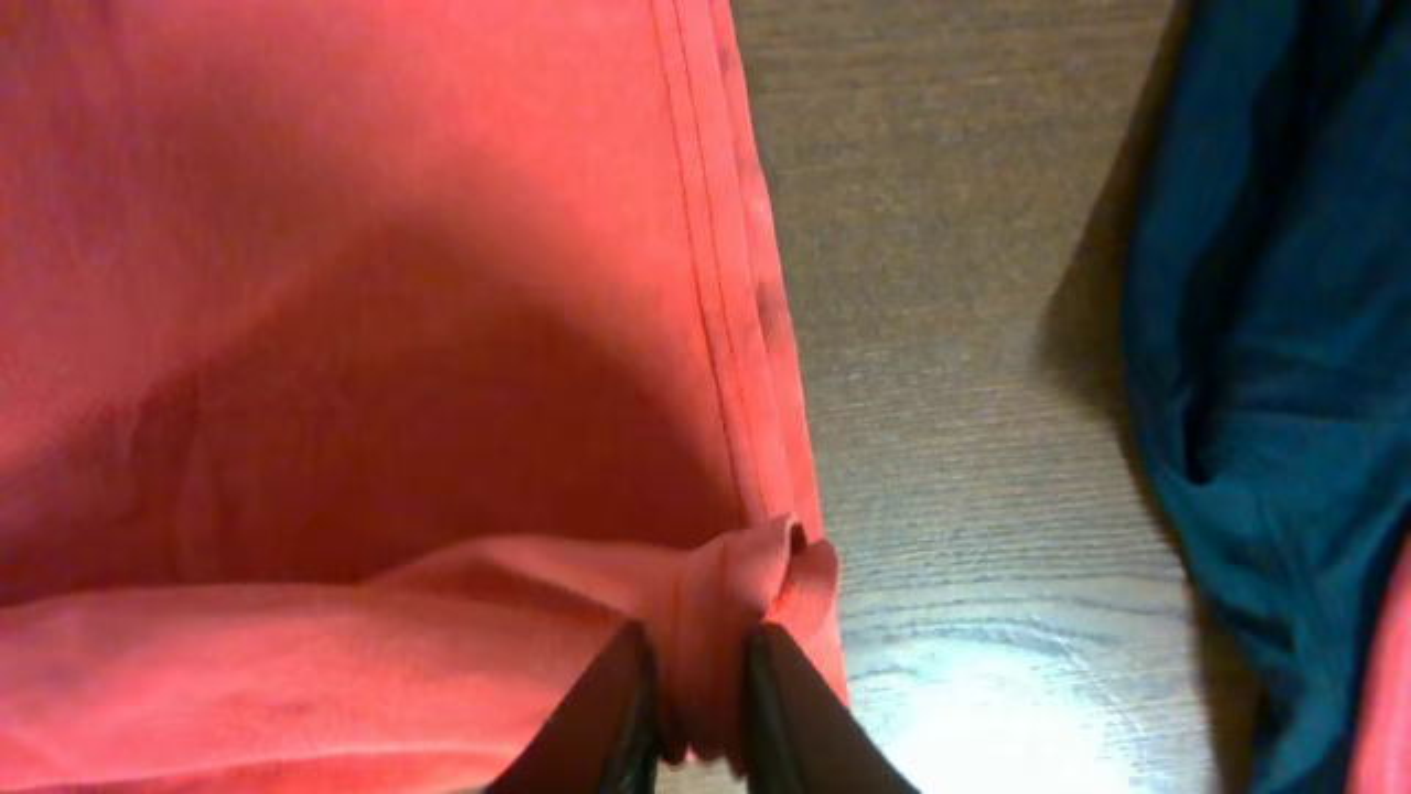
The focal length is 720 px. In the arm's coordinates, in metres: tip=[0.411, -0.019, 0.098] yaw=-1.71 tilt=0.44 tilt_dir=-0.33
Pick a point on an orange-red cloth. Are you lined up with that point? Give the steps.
Orange-red cloth: pixel (404, 437)
Where the gripper would land: (671, 539)
Error right in the image ≈ -0.065 m
Error up in the image ≈ 0.024 m
Image right, in the arm's axes = (cos(yaw), sin(yaw)) = (cos(-1.71), sin(-1.71)) = (-0.139, -0.990)
Image up, in the arm's axes = (-sin(yaw), cos(yaw)) = (0.990, -0.139)
Move = error right * image right + error up * image up = -0.065 * (-0.139, -0.990) + 0.024 * (0.990, -0.139) = (0.033, 0.061) m
Target = tip + move = (0.411, -0.019) + (0.033, 0.061) = (0.444, 0.042) m
Distance to move = sqrt(0.033^2 + 0.061^2) = 0.069 m
Lined up (within 0.02 m)? 0.069 >= 0.02, so no
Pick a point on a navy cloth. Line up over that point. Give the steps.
Navy cloth: pixel (1266, 301)
Where the gripper would land: (671, 539)
Error right in the image ≈ 0.155 m
Error up in the image ≈ 0.059 m
Image right, in the arm's axes = (cos(yaw), sin(yaw)) = (cos(-1.71), sin(-1.71)) = (-0.139, -0.990)
Image up, in the arm's axes = (-sin(yaw), cos(yaw)) = (0.990, -0.139)
Move = error right * image right + error up * image up = 0.155 * (-0.139, -0.990) + 0.059 * (0.990, -0.139) = (0.037, -0.162) m
Target = tip + move = (0.411, -0.019) + (0.037, -0.162) = (0.448, -0.181) m
Distance to move = sqrt(0.037^2 + (-0.162)^2) = 0.166 m
Lined up to begin with (within 0.02 m)? 0.166 >= 0.02, so no
